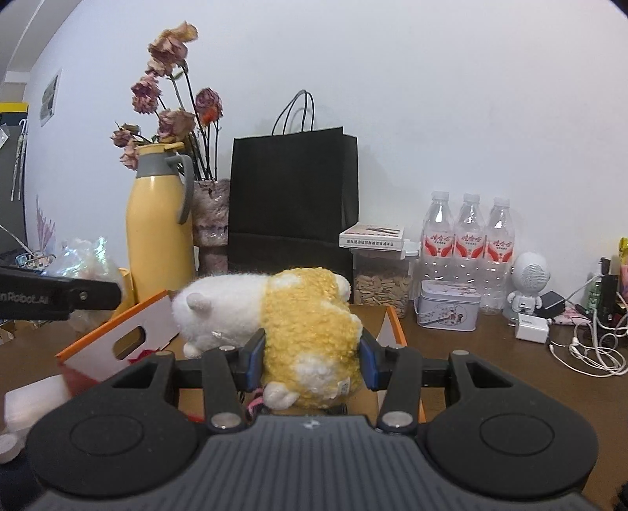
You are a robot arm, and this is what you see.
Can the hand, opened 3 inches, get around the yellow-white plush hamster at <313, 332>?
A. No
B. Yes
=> B
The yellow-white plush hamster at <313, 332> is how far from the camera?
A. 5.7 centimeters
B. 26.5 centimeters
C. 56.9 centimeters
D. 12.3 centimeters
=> D
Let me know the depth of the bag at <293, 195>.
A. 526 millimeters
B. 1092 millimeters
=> A
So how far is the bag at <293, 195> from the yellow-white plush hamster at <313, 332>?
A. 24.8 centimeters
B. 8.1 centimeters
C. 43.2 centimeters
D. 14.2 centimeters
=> C
